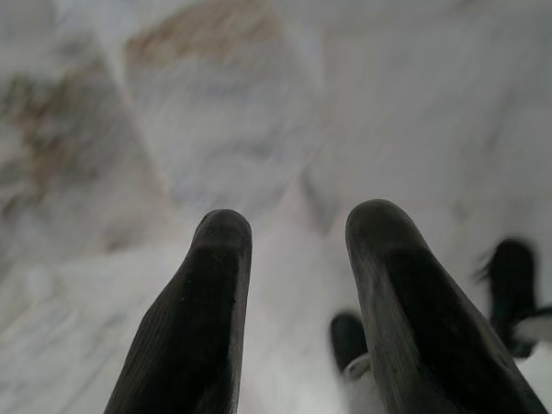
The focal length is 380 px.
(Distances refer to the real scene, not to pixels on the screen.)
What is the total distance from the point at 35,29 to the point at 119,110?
31.5 cm

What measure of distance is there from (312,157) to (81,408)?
61.7 cm

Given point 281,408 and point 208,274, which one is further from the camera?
point 281,408

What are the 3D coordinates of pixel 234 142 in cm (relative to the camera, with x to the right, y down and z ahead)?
(-7.3, -11.3, 65.8)

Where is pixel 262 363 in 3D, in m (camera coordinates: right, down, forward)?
(-0.024, 0.271, 0.644)

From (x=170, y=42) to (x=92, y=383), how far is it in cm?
63.3

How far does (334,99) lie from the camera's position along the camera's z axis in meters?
0.649

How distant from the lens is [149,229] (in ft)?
2.185

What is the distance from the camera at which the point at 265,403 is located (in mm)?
641

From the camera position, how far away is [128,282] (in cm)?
66.7

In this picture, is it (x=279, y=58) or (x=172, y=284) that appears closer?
(x=172, y=284)

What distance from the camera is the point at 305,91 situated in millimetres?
652

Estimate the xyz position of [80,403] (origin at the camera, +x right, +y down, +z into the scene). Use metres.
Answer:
(-0.356, 0.357, 0.671)

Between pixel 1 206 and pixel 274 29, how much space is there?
604mm

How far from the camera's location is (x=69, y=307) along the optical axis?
2.215 ft

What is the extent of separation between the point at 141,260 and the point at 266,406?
1.105 ft

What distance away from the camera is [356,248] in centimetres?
9.4

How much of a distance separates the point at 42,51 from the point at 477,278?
3.088 ft

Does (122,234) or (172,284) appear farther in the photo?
(122,234)

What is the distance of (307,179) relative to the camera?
64.8cm

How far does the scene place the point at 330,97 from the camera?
649 millimetres
